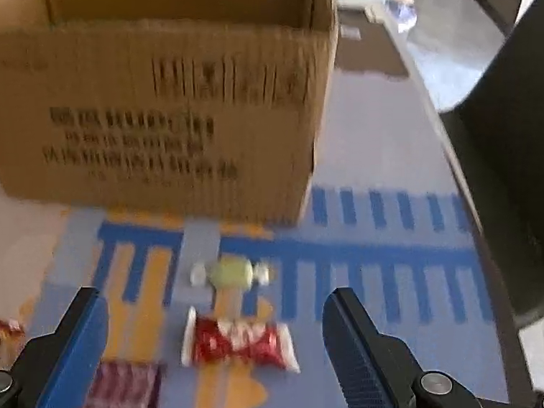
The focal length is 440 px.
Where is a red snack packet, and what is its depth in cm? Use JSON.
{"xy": [210, 338], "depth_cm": 23.0}
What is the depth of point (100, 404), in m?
0.211
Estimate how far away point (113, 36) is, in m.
0.215
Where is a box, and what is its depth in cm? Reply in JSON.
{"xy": [146, 78], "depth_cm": 23.1}
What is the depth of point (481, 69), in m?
1.959
